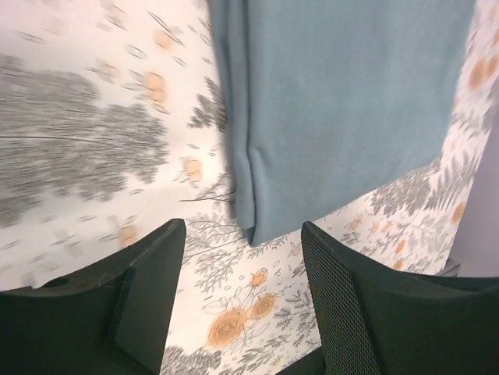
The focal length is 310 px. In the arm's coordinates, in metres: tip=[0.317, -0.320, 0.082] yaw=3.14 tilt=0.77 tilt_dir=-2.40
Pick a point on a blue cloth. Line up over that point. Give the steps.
Blue cloth: pixel (338, 87)
Going straight down, the gripper lands at: (176, 182)
Error right in the picture ≈ 0.119 m
Error up in the picture ≈ 0.059 m
Picture right, in the arm's axes = (cos(yaw), sin(yaw)) = (cos(3.14), sin(3.14)) = (-1.000, 0.002)
Picture up, in the arm's axes = (-sin(yaw), cos(yaw)) = (-0.002, -1.000)
Move = error right × picture right + error up × picture up = 0.119 × (-1.000, 0.002) + 0.059 × (-0.002, -1.000) = (-0.119, -0.059) m
Target = tip + move = (0.317, -0.320) + (-0.119, -0.059) = (0.198, -0.379) m
Distance to move = √((-0.119)² + (-0.059)²) = 0.133 m
Lined up before the move (within 0.02 m)? 0.133 ≥ 0.02, so no
